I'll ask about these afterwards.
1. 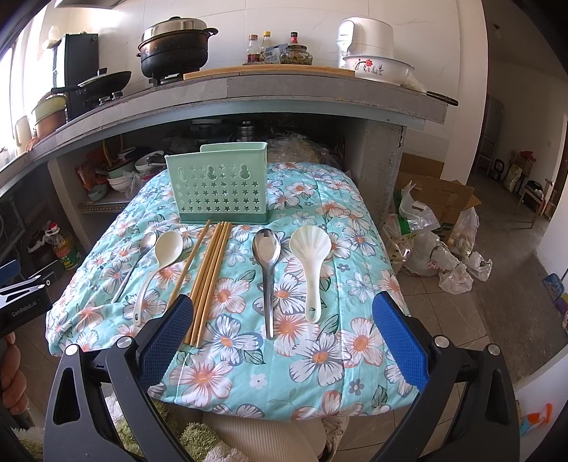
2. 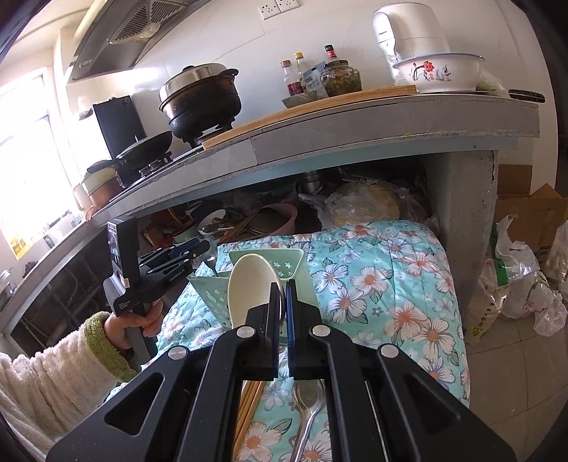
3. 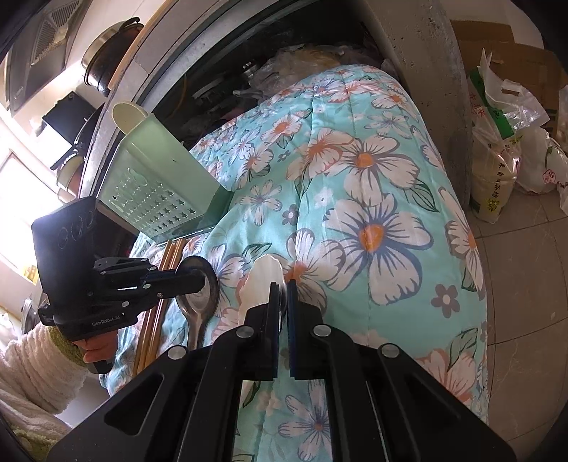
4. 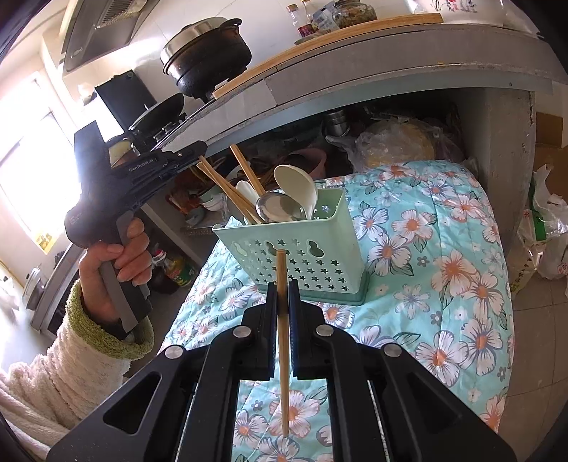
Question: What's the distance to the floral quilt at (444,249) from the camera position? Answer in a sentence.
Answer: Seen from the camera, the floral quilt at (444,249) lies at a depth of 24.4 cm.

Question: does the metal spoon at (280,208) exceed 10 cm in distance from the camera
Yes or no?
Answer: Yes

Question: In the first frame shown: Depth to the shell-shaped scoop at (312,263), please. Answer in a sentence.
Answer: Along the camera's viewing axis, the shell-shaped scoop at (312,263) is 32.6 cm out.

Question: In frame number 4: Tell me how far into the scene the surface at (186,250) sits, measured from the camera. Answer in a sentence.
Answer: The surface at (186,250) lies at roughly 124.8 cm from the camera.

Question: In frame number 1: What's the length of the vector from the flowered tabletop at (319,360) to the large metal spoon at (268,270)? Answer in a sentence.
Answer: The distance of the flowered tabletop at (319,360) from the large metal spoon at (268,270) is about 15.3 cm.

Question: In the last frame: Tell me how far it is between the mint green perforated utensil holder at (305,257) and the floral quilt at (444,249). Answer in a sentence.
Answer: The straight-line distance between the mint green perforated utensil holder at (305,257) and the floral quilt at (444,249) is 19.8 cm.

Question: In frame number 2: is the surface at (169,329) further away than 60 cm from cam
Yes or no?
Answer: No

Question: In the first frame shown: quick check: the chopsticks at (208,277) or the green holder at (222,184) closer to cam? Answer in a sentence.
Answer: In the depth comparison of the chopsticks at (208,277) and the green holder at (222,184), the closer one is the chopsticks.

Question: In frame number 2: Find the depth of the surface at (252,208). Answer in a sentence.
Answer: The surface at (252,208) sits 92.9 cm from the camera.

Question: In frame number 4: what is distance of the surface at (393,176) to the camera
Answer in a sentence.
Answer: Looking through the camera, the surface at (393,176) is about 40.2 cm away.

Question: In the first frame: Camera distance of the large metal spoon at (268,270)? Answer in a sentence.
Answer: The large metal spoon at (268,270) sits 32.1 cm from the camera.

